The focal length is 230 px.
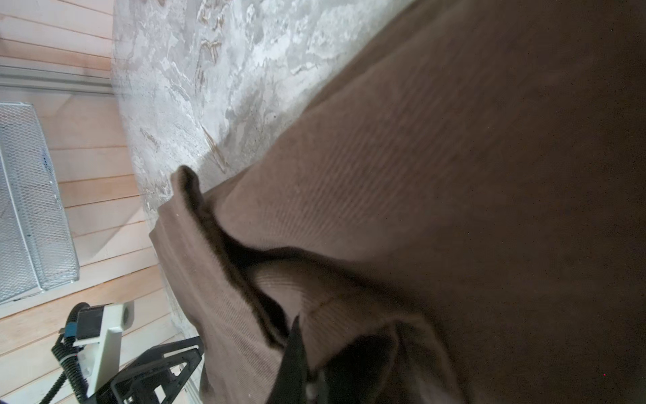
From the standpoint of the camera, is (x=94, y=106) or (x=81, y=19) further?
(x=94, y=106)

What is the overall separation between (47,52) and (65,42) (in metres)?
0.052

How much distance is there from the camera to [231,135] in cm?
16.9

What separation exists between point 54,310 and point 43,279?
6.21 inches

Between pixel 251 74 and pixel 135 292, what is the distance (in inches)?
27.62

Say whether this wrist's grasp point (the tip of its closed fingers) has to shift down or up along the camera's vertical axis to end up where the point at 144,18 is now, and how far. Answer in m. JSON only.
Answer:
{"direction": "up", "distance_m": 0.246}

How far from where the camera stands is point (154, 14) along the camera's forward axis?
23.7cm

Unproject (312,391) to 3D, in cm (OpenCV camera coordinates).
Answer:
(0.2, 5.0, 6.2)

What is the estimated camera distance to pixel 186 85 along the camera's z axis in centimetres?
21.0

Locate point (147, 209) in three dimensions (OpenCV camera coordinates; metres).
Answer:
(-0.360, 0.023, 0.511)

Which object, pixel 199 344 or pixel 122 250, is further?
pixel 122 250

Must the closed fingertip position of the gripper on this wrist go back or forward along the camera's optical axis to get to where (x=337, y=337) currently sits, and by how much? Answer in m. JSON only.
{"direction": "back", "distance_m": 0.026}

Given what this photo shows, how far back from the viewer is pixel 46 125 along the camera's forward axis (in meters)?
0.512

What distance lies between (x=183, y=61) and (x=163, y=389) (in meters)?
0.332

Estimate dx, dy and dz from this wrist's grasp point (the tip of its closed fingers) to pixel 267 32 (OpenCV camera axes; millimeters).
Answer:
(-20, -132, 25)

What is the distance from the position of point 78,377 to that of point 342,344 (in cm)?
34.7

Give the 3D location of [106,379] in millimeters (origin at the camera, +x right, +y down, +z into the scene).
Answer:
(-232, 196, 261)

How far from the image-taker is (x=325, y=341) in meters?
0.069

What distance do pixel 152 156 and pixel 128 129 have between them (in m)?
0.198

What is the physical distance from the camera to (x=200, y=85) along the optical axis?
0.621ft

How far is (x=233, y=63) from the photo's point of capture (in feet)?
0.486

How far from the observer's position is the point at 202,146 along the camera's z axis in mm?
212

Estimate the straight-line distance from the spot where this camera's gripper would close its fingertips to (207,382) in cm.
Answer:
29.7

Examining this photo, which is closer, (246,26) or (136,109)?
(246,26)

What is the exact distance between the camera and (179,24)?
0.196m

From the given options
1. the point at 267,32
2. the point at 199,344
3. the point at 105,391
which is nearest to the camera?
the point at 267,32

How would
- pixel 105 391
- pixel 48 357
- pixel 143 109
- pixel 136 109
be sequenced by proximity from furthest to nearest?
pixel 48 357, pixel 136 109, pixel 143 109, pixel 105 391
